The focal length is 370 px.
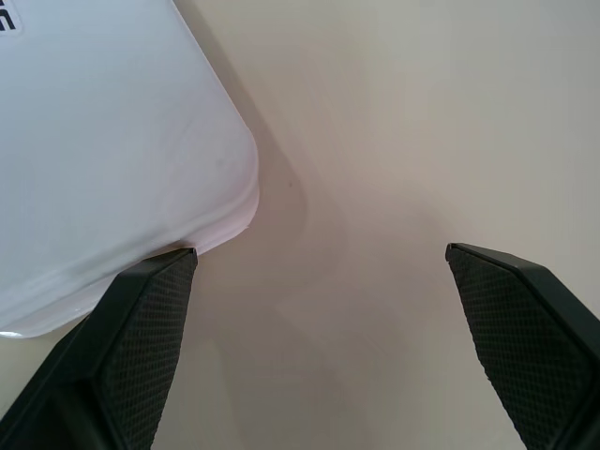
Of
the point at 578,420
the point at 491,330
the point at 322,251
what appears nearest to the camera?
the point at 578,420

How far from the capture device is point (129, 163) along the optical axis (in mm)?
90

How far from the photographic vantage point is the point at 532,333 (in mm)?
67

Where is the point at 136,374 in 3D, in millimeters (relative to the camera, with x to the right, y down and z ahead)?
(-27, 26, 64)

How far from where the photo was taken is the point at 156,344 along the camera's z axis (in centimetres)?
7.2

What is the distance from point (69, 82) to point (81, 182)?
0.098 feet

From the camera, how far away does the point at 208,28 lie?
5.45 inches

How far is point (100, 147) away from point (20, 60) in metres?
0.034

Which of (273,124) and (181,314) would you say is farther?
(273,124)

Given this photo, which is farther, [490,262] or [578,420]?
[490,262]

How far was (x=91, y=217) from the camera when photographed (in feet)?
0.277

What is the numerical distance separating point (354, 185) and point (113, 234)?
0.077 meters

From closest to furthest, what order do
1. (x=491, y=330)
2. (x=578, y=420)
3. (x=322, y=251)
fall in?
(x=578, y=420), (x=491, y=330), (x=322, y=251)

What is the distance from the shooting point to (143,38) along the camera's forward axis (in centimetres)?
10.4

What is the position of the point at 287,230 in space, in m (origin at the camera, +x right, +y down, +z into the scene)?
(-0.002, 0.002, 0.118)

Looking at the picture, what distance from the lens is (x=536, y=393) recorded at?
0.216ft

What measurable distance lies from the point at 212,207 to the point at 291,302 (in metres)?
0.037

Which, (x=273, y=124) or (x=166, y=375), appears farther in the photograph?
(x=273, y=124)

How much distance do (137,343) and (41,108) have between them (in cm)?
6.8

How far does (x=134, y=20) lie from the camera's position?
0.105m

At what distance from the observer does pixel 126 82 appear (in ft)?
0.321

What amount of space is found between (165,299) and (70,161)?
0.043 meters

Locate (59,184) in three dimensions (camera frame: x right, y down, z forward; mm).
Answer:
(-55, -9, 85)
